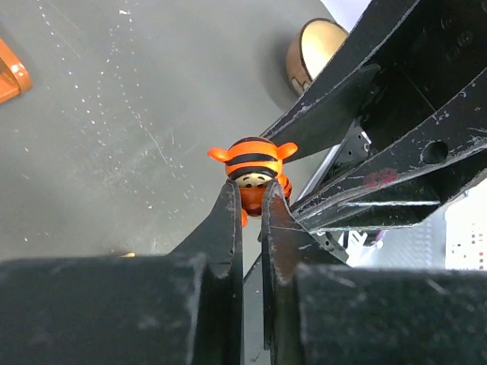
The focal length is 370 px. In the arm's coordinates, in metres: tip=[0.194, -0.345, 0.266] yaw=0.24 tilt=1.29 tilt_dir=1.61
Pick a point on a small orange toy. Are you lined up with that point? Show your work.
Small orange toy: at (252, 162)
Going straight down, the gripper lands at: (108, 243)
Error right in the image ≈ -0.009 m (as if seen from straight overhead; perspective puts the point's pixel right of the landing spot)
Error up in the image ≈ 0.008 m
Image right, in the arm's axes = (cos(yaw), sin(yaw)) = (cos(0.24), sin(0.24)) = (0.971, 0.238)
Image up, in the arm's axes = (-sin(yaw), cos(yaw)) = (-0.238, 0.971)
Move = error right * image right + error up * image up = -0.009 * (0.971, 0.238) + 0.008 * (-0.238, 0.971) = (-0.011, 0.006) m
Target = tip + move = (0.194, -0.345) + (-0.011, 0.006) = (0.183, -0.339) m
Distance to move = sqrt((-0.011)^2 + 0.006^2) = 0.013 m
Lined up (within 0.02 m)? 0.013 < 0.02, so yes
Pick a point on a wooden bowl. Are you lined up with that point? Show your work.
Wooden bowl: at (321, 36)
Going straight down, the gripper lands at: (108, 243)
Error right in the image ≈ 0.233 m
Error up in the image ≈ 0.290 m
Image right, in the arm's axes = (cos(yaw), sin(yaw)) = (cos(0.24), sin(0.24)) = (0.971, 0.238)
Image up, in the arm's axes = (-sin(yaw), cos(yaw)) = (-0.238, 0.971)
Move = error right * image right + error up * image up = 0.233 * (0.971, 0.238) + 0.290 * (-0.238, 0.971) = (0.157, 0.337) m
Target = tip + move = (0.194, -0.345) + (0.157, 0.337) = (0.351, -0.008) m
Distance to move = sqrt(0.157^2 + 0.337^2) = 0.372 m
Lined up (within 0.02 m)? 0.372 >= 0.02, so no
